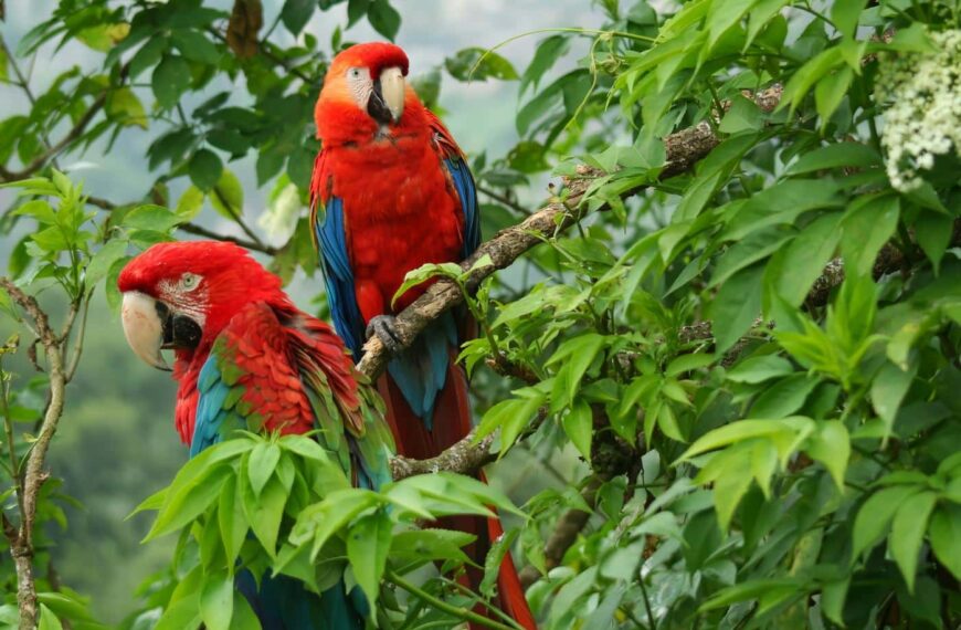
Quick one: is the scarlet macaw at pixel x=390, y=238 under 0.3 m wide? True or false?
true
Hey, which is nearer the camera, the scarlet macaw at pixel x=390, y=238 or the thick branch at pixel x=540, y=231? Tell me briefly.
The thick branch, it seems.
